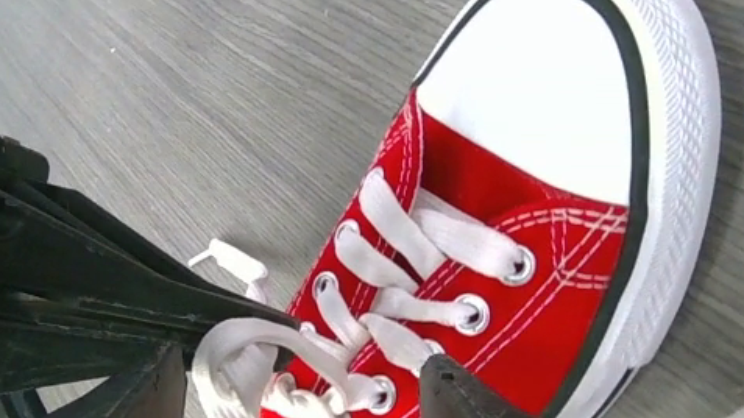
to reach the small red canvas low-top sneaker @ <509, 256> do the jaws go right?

Yes

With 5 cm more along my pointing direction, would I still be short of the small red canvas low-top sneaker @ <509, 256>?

No

